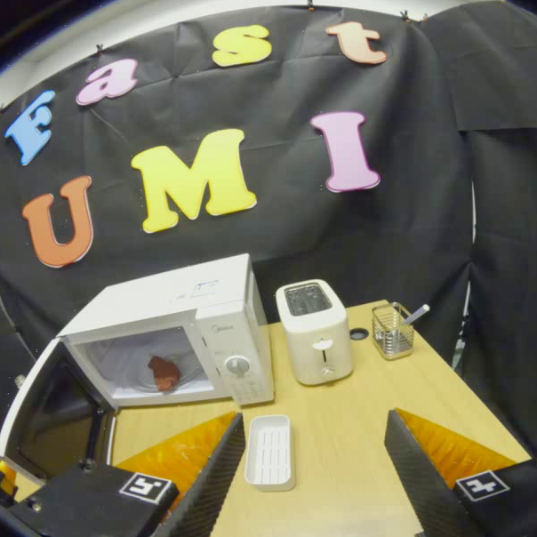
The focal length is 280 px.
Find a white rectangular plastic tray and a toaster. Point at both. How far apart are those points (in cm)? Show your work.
White rectangular plastic tray: pixel (269, 450), depth ≈ 42.0 cm
Toaster: pixel (316, 330), depth ≈ 50.1 cm
Difference across the image ≈ 24.0 cm
Depth difference = 50.1 - 42.0 = 8.1 cm
Straight-line distance = √(difference across the image² + depth difference²) = √(24.0² + 8.1²) = 25.3 cm
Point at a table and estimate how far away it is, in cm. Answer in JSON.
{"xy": [345, 504], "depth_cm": 31.1}
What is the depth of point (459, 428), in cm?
38.6
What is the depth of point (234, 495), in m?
0.342
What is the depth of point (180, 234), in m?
0.787
